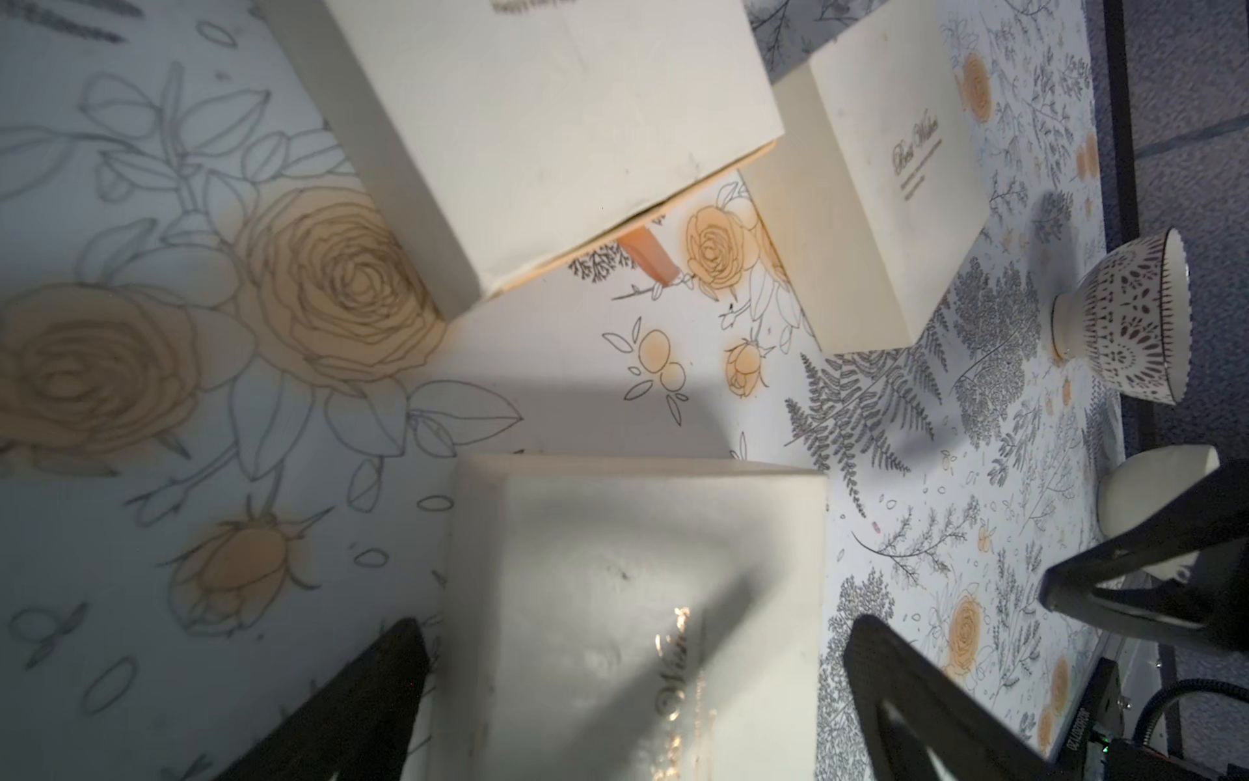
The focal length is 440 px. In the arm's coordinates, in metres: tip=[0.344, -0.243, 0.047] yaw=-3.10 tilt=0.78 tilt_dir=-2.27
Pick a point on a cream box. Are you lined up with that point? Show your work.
Cream box: pixel (865, 188)
Where the gripper would land if it went straight down: (630, 636)
Offset right in the image ≈ 0.079 m
Offset up in the image ≈ 0.111 m
Image right, in the arm's axes = (cos(yaw), sin(yaw)) = (cos(-3.10), sin(-3.10)) = (-0.999, -0.042)
Image up, in the arm's axes = (-sin(yaw), cos(yaw)) = (0.042, -0.999)
Move = offset right × image right + offset up × image up = 0.079 × (-0.999, -0.042) + 0.111 × (0.042, -0.999) = (-0.074, -0.114) m
New position = tip + move = (0.344, -0.243) + (-0.074, -0.114) = (0.270, -0.357) m
Length of the move = √((-0.074)² + (-0.114)²) = 0.136 m
Lined up (within 0.02 m)? 0.136 ≥ 0.02, so no
